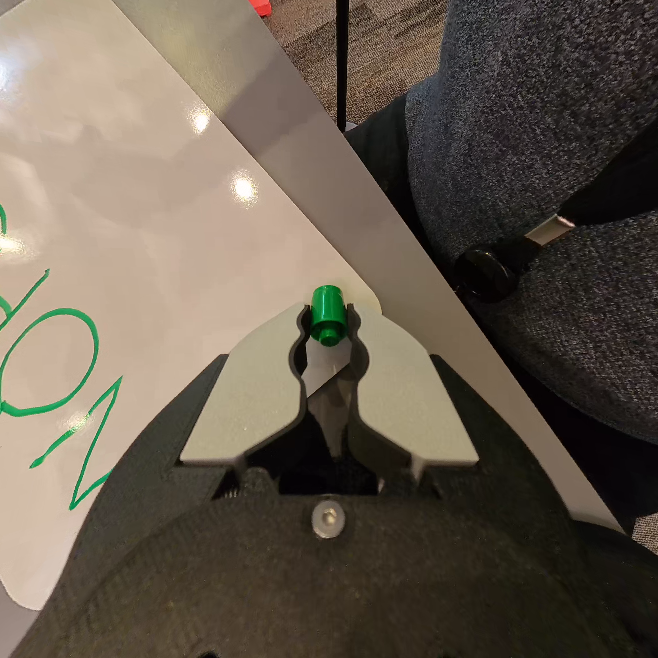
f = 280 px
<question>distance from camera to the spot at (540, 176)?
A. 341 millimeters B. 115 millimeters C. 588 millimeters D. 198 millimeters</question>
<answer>B. 115 millimeters</answer>
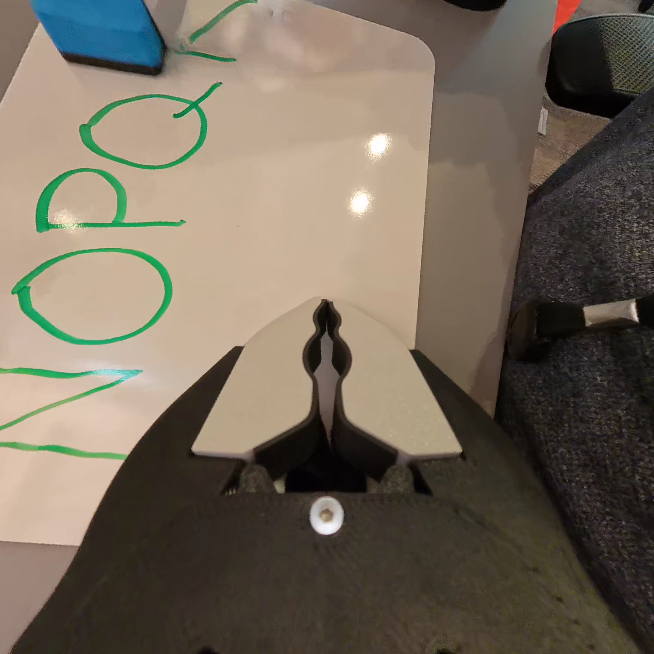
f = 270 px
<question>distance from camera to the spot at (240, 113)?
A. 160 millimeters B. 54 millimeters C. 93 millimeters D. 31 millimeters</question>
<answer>A. 160 millimeters</answer>
